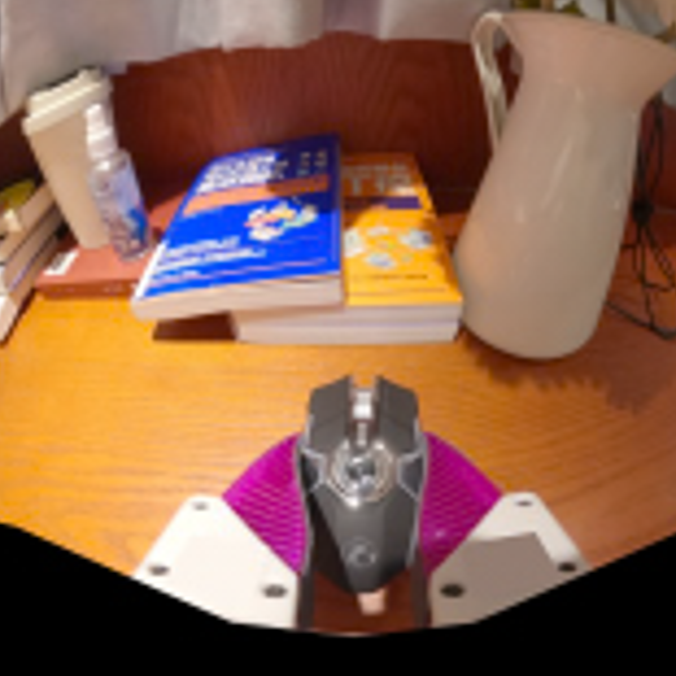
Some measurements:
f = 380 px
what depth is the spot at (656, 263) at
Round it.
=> Approximately 31 centimeters.
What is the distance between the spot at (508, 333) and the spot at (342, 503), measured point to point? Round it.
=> Approximately 17 centimeters.
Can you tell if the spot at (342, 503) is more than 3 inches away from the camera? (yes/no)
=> Yes.
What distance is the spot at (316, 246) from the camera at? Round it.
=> Approximately 23 centimeters.
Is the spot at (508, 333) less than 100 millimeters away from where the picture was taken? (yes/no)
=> No.
